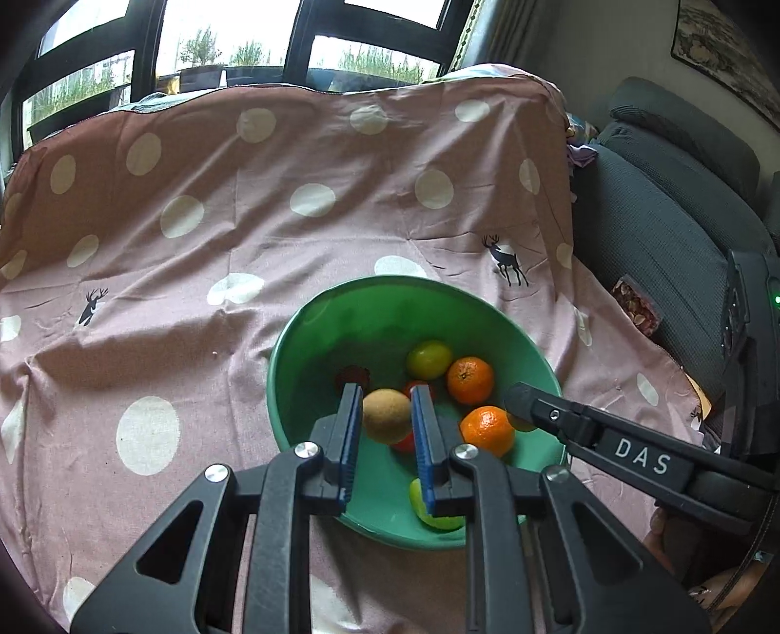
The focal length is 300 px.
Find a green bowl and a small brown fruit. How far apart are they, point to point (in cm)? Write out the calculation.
Green bowl: pixel (302, 361), depth ≈ 20.8 cm
Small brown fruit: pixel (387, 415), depth ≈ 12.3 cm
Gap in the image plane ≈ 6.3 cm
Depth gap = 20.8 − 12.3 = 8.5 cm
Distance = √(gap in the image plane² + depth gap²) = √(6.3² + 8.5²) = 10.6 cm
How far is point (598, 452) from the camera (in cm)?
7.3
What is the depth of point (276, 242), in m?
0.356
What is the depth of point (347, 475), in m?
0.077
